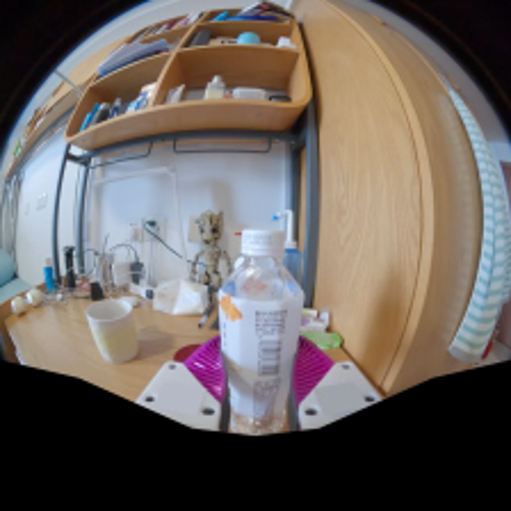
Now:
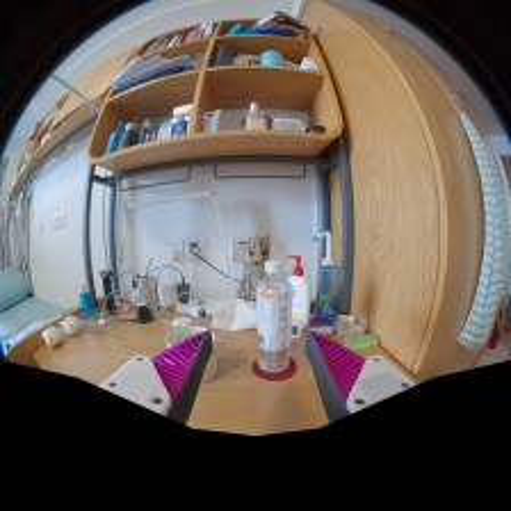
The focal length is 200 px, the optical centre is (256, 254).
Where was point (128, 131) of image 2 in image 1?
[101, 110]
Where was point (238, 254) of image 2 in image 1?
[193, 234]
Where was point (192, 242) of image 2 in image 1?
[150, 221]
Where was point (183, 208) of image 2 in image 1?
[145, 186]
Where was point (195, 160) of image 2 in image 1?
[157, 136]
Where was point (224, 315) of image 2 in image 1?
[166, 297]
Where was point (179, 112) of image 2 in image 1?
[146, 90]
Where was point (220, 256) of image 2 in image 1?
[176, 236]
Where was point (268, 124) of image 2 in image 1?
[227, 94]
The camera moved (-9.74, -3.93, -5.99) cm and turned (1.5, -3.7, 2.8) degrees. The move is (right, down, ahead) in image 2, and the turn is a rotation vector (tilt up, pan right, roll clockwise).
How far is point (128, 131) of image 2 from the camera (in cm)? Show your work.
In image 1: (101, 110)
Lens distortion: too large to triangulate
Estimated depth ≈ 44.0 cm
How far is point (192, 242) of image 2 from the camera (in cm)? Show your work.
In image 1: (150, 221)
Lens distortion: too large to triangulate
Estimated depth ≈ 69.9 cm
